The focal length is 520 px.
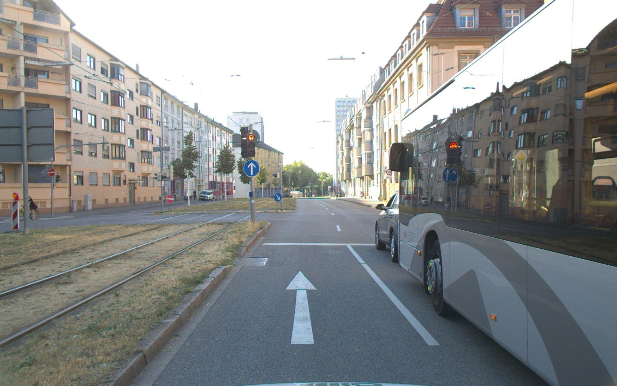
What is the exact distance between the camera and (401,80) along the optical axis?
47054 millimetres

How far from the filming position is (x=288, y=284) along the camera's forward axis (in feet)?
28.3

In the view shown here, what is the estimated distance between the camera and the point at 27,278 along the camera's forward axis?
965cm

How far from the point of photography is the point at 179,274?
9.24m

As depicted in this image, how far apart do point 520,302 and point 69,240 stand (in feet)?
52.9

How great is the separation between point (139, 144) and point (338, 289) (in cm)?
6204

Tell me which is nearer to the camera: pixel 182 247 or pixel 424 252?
pixel 424 252

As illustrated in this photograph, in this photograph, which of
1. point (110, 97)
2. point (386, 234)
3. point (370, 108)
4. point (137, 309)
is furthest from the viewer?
point (370, 108)

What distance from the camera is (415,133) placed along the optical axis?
8.17 meters

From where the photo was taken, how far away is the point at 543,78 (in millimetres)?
3739

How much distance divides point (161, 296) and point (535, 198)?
5.50m

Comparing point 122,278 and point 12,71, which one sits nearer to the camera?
point 122,278

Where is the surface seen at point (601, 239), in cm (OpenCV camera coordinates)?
(164, 27, 295)

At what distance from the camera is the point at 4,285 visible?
8866mm

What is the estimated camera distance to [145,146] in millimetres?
66438

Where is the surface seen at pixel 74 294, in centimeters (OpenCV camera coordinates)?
(-366, 152, 794)

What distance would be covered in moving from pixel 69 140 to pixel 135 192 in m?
18.8

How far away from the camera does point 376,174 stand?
2434 inches

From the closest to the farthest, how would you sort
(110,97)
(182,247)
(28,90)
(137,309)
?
(137,309) < (182,247) < (28,90) < (110,97)

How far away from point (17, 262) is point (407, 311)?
944 cm

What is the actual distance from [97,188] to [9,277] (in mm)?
45398

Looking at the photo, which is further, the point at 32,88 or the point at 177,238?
the point at 32,88

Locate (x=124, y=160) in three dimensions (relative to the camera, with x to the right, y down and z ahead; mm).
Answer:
(-21223, -3156, 58335)
